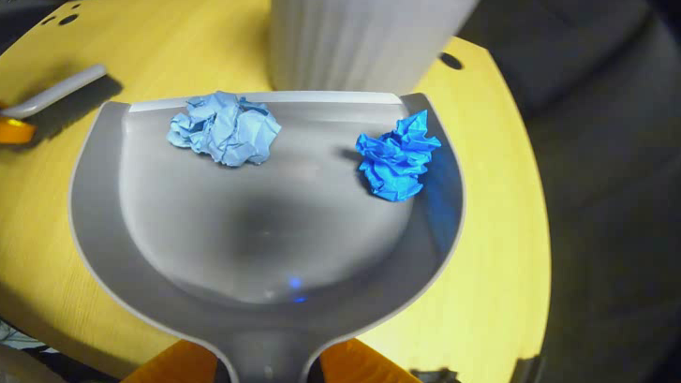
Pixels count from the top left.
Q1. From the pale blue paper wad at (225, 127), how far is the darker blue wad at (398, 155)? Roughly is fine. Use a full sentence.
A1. A straight line from the pale blue paper wad at (225, 127) to the darker blue wad at (398, 155) would be 10 centimeters long.

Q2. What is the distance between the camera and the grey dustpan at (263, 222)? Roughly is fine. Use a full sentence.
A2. The estimated depth of the grey dustpan at (263, 222) from the camera is 16 centimeters.

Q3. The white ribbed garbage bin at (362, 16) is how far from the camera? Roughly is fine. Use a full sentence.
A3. From the viewpoint of this photo, the white ribbed garbage bin at (362, 16) is 17 centimeters away.

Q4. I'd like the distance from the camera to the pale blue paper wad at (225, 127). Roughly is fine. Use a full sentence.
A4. In this image, the depth of the pale blue paper wad at (225, 127) is roughly 16 centimeters.

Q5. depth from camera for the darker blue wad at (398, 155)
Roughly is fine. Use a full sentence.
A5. The darker blue wad at (398, 155) is at a depth of 17 centimeters.

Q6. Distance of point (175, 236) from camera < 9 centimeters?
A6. No

